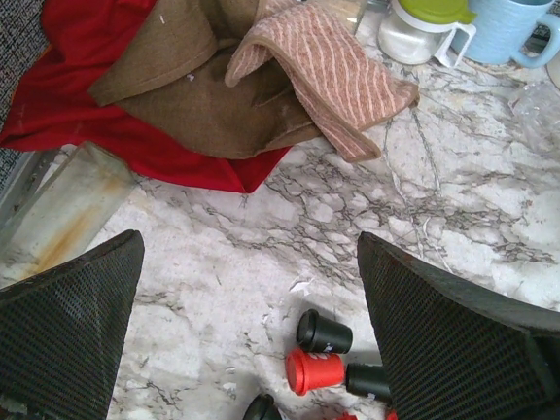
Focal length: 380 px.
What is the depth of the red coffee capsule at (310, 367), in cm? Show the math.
Physical size ~ 4.7 cm
Edge pixels: (287, 375), (340, 359)
Apparent size = sqrt((340 - 287)**2 + (375 - 359)**2) = 55 px
Depth = focal length * physical size / apparent size = 380 * 4.7 / 55 = 32.5 cm
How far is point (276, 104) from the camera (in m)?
0.419
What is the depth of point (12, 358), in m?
0.069
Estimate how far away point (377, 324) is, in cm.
12.6
